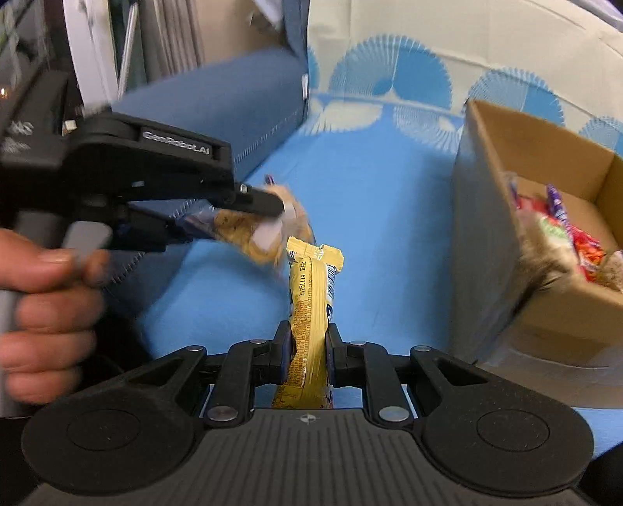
the point at (91, 83) further from lens than the point at (535, 301)
Answer in JSON.
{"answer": true}
What distance separates the point at (304, 121) from the camera (centimetres)? No need to be exact. Answer in JSON.
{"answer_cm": 59}
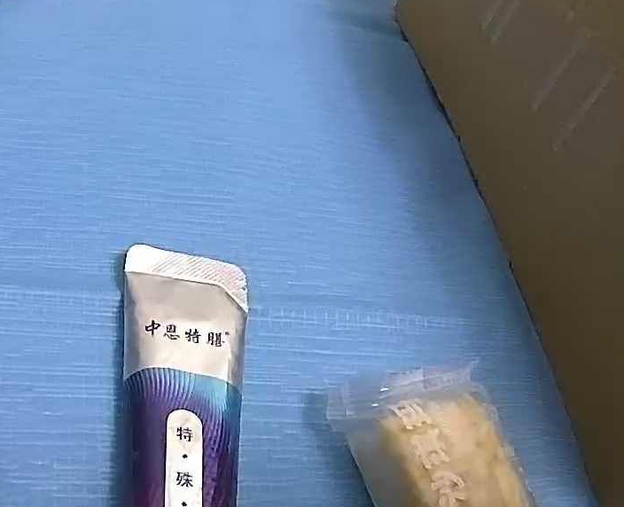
the point at (529, 381) further from lens than the point at (363, 170)
Answer in JSON.
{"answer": false}
What distance separates the point at (476, 233) from the camera (centimetres)? No need to be exact. Answer in JSON.
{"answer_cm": 30}
